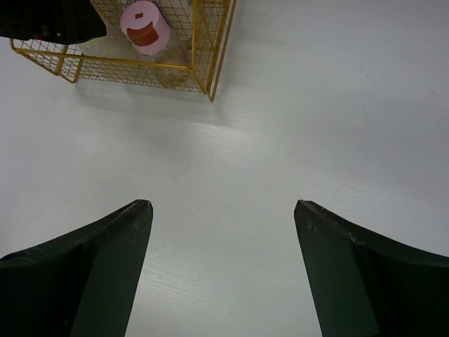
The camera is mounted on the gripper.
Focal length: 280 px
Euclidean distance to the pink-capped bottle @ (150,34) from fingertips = 9.3 inches
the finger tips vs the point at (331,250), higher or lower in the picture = higher
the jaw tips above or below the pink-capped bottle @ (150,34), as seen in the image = below
